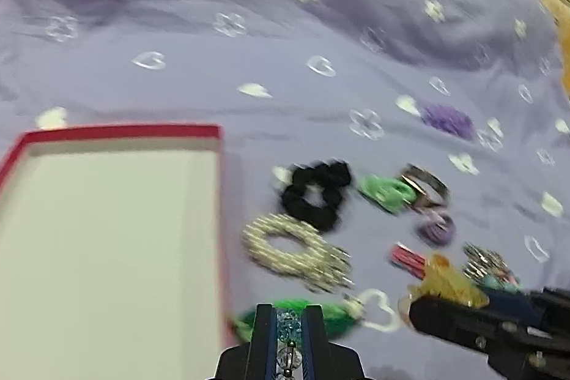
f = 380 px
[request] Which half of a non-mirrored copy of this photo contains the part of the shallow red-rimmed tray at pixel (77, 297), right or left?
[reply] Left
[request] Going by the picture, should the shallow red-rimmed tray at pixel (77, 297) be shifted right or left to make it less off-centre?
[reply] Right
